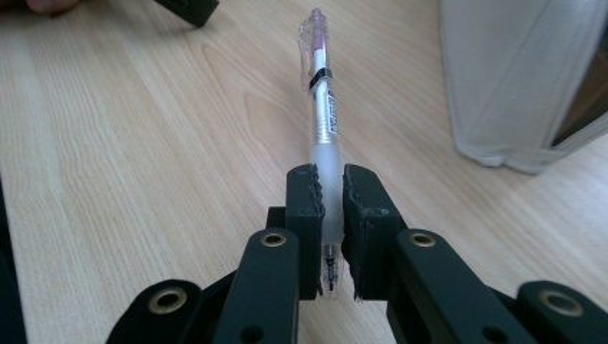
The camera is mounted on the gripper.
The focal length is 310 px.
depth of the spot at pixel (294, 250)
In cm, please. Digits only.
6.8

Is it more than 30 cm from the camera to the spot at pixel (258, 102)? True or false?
false

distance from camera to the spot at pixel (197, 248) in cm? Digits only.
13.0

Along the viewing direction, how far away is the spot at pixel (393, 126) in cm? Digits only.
16.9

